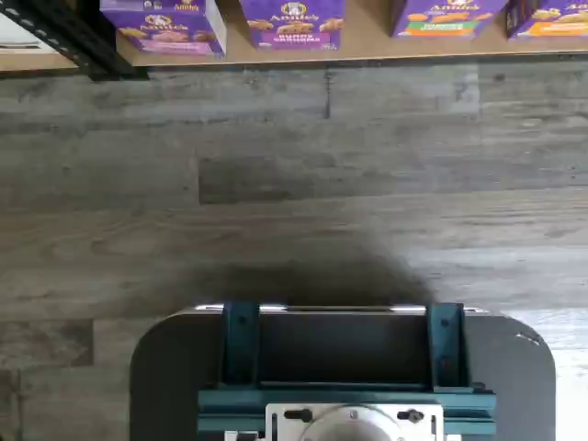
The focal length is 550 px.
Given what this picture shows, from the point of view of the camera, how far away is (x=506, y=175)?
3.218 feet

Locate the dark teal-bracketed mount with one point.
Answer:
[345,397]

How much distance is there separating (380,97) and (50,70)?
594mm

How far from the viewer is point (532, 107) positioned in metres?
0.98

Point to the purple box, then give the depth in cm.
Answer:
[164,26], 77.5 cm

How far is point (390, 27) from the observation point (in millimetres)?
913

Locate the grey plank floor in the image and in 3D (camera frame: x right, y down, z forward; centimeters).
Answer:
[294, 184], at (-1.3, -8.3, 98.8)

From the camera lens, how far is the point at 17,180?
1.00 metres

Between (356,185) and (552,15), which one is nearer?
(552,15)

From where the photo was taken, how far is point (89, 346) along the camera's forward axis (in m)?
1.00

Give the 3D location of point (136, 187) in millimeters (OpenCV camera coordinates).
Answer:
(-297, -77, 998)

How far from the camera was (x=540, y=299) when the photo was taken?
97.7cm

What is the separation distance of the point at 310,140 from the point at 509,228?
15.14 inches

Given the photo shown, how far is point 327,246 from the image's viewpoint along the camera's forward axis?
985 millimetres

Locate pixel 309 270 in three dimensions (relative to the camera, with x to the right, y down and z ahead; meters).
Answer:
(0.013, 0.071, 0.986)

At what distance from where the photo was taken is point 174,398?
662mm

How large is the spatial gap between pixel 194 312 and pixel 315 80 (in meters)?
0.51

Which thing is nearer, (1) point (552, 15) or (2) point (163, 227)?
(1) point (552, 15)

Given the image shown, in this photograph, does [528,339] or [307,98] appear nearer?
[528,339]

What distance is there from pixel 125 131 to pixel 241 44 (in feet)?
0.87
